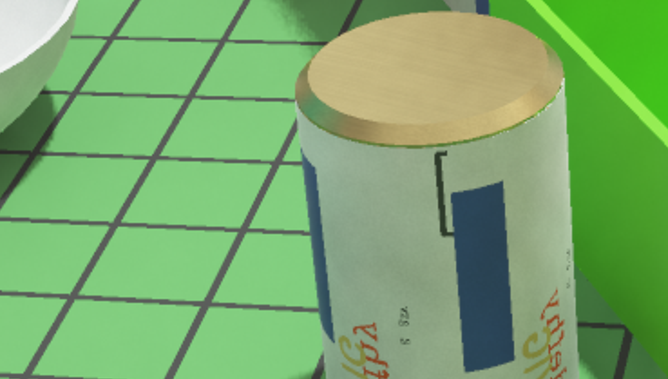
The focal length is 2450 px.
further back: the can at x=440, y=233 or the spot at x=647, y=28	the spot at x=647, y=28
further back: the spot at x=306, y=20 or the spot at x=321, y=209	the spot at x=306, y=20
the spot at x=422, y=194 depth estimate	650 millimetres
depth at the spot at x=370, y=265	667 millimetres
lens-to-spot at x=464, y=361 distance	676 millimetres
